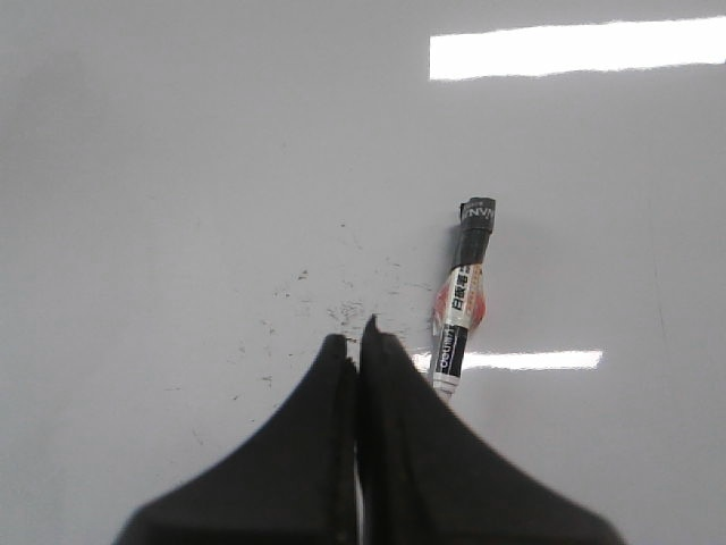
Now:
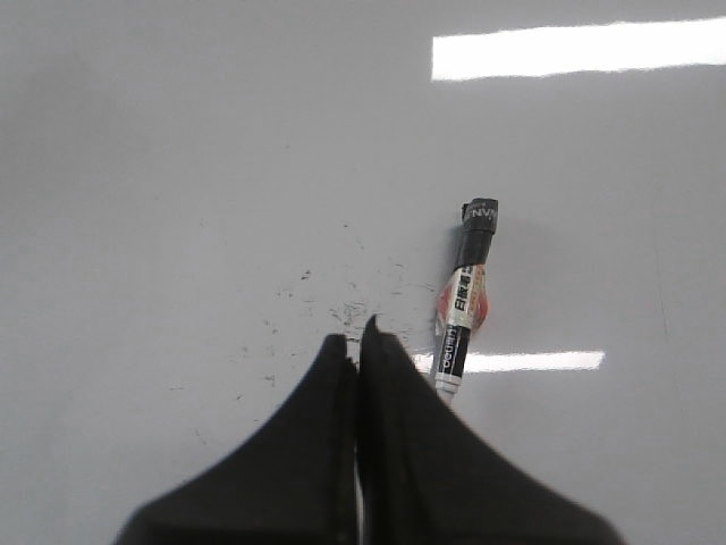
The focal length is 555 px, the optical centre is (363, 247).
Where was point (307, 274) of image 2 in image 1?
[305, 274]
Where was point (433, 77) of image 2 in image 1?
[431, 76]
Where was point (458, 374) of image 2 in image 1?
[456, 373]
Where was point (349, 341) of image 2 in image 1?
[348, 341]
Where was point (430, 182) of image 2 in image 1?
[427, 181]
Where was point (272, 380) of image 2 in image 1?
[269, 381]
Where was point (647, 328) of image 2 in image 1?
[645, 327]
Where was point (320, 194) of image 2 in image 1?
[317, 194]
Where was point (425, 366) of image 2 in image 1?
[423, 366]
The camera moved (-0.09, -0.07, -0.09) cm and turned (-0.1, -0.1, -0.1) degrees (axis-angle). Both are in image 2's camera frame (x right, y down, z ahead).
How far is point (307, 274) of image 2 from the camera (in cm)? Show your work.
In image 1: (305, 274)
Lens distortion: small
Without the rotation = (305, 274) rotated by (0.1, 0.1, 0.1) degrees = (306, 273)
Disparity in x = 306 - 307 = -1 px, too small to triangulate
Estimated depth: about 35.3 cm
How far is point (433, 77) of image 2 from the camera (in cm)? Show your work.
In image 1: (431, 76)
Lens distortion: small
Without the rotation = (431, 76) rotated by (0.1, 0.1, 0.1) degrees = (432, 75)
Disparity in y = 75 - 77 = -2 px, too small to triangulate
Estimated depth: about 38.9 cm
